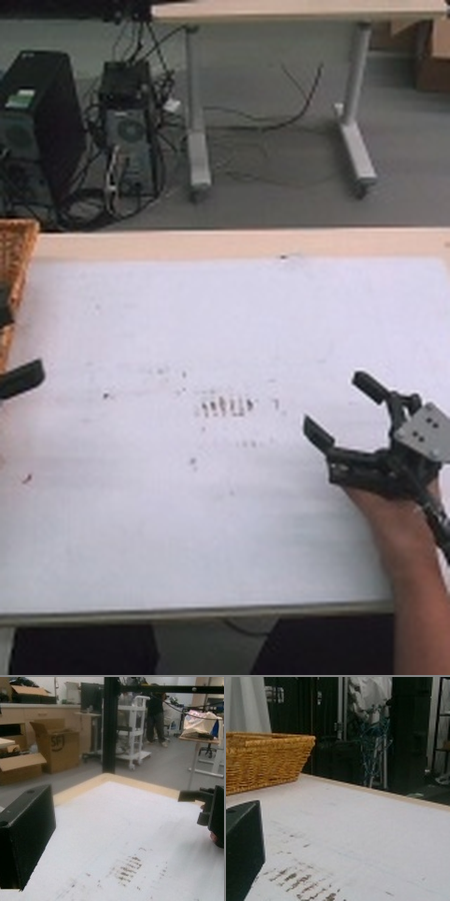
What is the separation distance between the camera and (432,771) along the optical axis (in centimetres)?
312.1

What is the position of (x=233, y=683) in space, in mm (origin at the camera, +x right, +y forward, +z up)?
(-675, 1887, 685)

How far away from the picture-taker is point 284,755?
1.737ft

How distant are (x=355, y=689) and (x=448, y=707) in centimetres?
105.2

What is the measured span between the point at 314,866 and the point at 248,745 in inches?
10.77

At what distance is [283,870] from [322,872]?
0.116ft

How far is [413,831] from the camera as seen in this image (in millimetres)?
343

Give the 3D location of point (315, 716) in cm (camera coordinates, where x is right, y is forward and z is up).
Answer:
(-11.2, 147.5, 36.7)

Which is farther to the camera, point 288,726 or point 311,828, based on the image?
point 288,726

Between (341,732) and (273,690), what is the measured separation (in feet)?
2.569

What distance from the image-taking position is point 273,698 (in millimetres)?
2086

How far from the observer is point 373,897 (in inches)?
8.49

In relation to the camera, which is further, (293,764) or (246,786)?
(293,764)

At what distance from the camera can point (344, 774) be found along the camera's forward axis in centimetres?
218.3

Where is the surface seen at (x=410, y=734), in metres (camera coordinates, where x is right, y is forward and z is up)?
(0.599, 2.357, 0.455)

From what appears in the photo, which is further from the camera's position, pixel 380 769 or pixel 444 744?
pixel 444 744

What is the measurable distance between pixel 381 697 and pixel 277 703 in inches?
40.57

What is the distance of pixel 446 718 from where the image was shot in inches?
119.56

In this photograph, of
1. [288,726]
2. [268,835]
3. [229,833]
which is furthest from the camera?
[288,726]

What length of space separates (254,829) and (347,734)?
2.727 metres

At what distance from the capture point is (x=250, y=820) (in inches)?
3.56

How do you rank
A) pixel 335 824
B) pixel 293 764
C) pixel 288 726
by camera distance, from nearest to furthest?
pixel 335 824 → pixel 293 764 → pixel 288 726

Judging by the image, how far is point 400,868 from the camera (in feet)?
0.842
